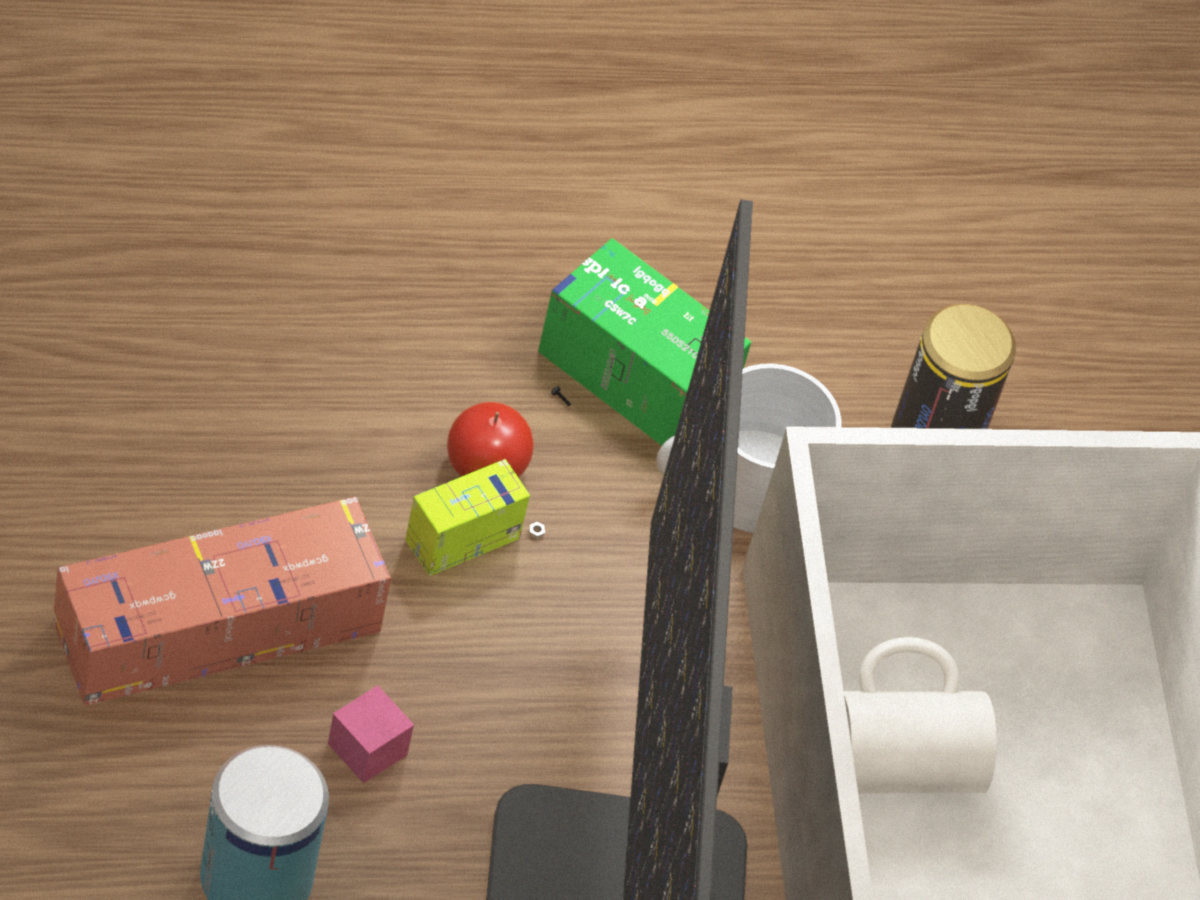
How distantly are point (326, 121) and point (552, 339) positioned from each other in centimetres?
26.3

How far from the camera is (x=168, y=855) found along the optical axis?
2.89 metres

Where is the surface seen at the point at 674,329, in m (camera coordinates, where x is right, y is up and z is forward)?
(0.052, 0.085, 3.110)

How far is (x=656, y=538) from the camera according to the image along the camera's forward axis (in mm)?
2941

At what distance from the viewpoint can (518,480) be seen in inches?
119.65

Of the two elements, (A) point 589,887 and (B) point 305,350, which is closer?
(A) point 589,887

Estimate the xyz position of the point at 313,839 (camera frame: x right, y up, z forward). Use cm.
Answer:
(-18.1, -24.7, 280.4)

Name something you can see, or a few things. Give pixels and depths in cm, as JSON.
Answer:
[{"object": "can", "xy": [264, 826], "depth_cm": 278.5}]

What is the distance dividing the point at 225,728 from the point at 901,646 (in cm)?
45.6

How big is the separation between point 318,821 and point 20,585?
0.33 meters

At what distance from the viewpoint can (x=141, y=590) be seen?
2.92 meters

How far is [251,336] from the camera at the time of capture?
3144mm

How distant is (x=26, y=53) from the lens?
3265mm

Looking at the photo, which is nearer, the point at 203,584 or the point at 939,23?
the point at 203,584

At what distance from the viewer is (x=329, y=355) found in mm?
3145

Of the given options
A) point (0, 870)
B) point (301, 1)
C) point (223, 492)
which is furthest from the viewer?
point (301, 1)

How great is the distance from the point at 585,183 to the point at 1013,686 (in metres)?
0.51

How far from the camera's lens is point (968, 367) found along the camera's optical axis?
3.07 m
